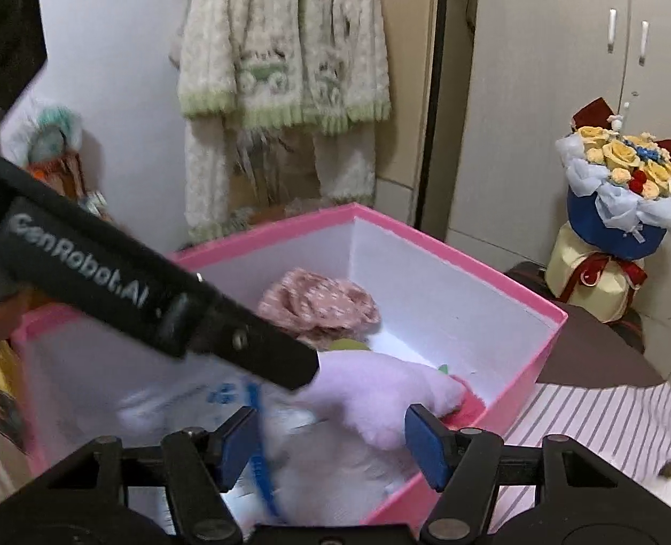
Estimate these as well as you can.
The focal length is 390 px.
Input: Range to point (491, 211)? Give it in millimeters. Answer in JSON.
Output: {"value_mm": 928}
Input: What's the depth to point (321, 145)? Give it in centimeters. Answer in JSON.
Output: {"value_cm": 116.7}
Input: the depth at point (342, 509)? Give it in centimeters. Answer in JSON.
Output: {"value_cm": 18.6}
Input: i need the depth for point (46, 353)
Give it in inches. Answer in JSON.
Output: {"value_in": 7.7}
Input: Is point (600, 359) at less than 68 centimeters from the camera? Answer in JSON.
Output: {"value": true}
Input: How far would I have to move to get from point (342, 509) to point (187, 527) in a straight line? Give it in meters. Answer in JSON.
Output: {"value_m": 0.163}
